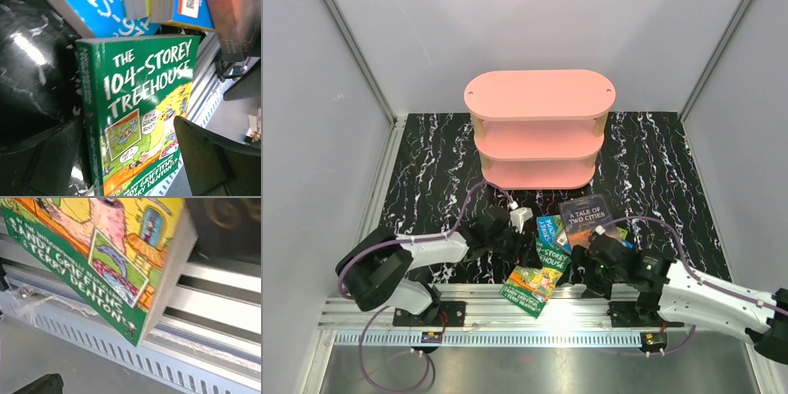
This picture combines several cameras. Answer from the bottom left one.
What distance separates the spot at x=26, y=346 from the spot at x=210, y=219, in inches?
My estimate is 18.2 inches.
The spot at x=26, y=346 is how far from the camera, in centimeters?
Depth: 51.2 centimeters.
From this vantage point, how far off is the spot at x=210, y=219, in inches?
The spot at x=210, y=219 sits about 3.3 inches away.
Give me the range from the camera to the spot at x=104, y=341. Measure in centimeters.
Close to 35.1 centimeters.
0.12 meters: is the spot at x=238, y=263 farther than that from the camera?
yes
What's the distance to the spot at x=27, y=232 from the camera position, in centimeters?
It's about 27.2 centimeters away.
